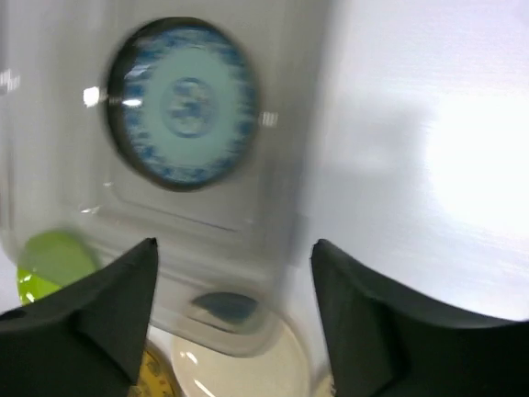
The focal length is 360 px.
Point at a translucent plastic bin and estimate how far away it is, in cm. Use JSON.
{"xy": [62, 19], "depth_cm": 40.5}
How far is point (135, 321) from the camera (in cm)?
11.3
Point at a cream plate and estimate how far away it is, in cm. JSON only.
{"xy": [270, 379], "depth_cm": 35.6}
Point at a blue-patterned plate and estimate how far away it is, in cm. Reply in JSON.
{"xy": [183, 96], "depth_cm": 33.3}
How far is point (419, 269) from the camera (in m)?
0.29
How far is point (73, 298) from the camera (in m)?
0.09
